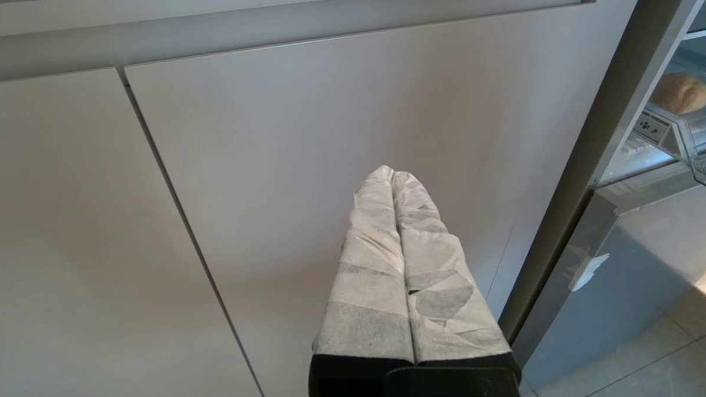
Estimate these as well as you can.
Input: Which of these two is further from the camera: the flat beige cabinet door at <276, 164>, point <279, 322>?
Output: Point <279, 322>
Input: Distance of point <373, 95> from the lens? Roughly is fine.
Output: 345 millimeters
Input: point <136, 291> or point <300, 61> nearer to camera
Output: Point <300, 61>
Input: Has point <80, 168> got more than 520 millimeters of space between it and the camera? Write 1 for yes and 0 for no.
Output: 0
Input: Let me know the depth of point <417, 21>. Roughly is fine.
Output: 318 millimeters
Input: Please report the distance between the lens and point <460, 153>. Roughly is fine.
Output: 445 millimeters
